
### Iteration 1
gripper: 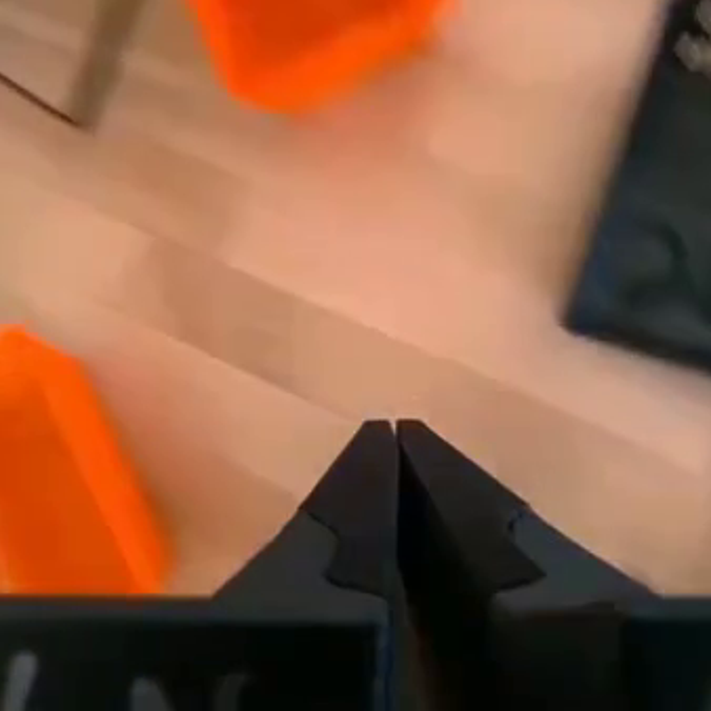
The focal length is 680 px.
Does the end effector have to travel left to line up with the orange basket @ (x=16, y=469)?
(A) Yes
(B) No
(A) Yes


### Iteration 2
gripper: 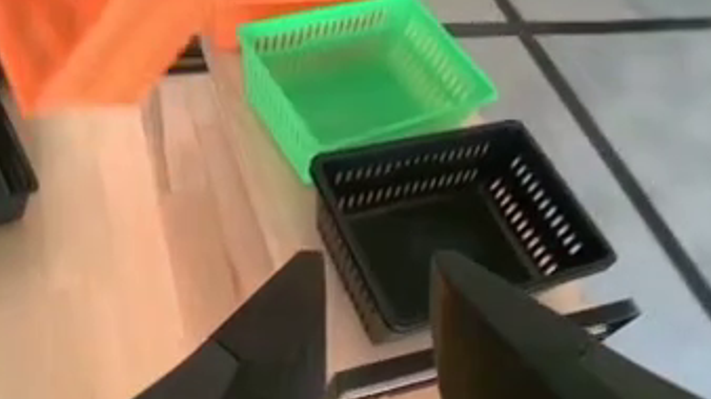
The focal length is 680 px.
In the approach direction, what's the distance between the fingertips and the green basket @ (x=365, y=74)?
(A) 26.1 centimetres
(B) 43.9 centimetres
(B) 43.9 centimetres


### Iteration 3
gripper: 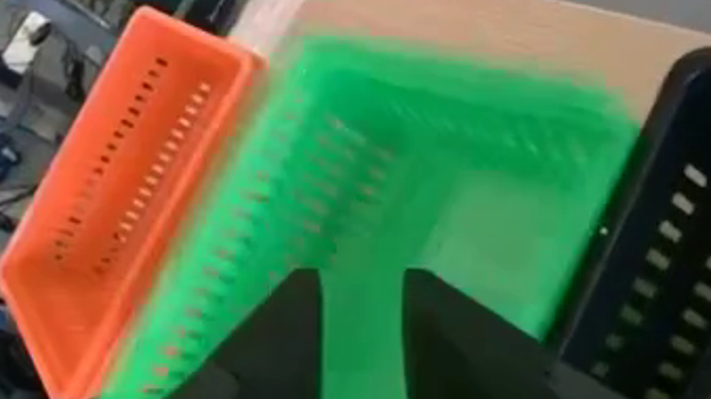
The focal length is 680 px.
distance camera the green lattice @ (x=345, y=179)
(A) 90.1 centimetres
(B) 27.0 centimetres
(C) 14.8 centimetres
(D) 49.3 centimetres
(B) 27.0 centimetres


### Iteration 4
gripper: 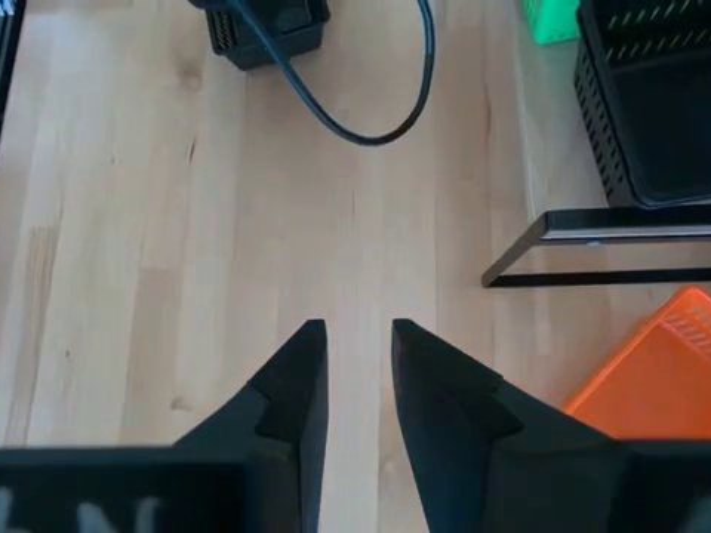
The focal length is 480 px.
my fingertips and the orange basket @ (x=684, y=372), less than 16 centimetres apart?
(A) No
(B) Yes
(A) No

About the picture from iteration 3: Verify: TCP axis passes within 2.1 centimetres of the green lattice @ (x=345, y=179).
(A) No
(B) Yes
(A) No

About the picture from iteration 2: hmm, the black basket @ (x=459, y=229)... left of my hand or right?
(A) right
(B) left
(A) right

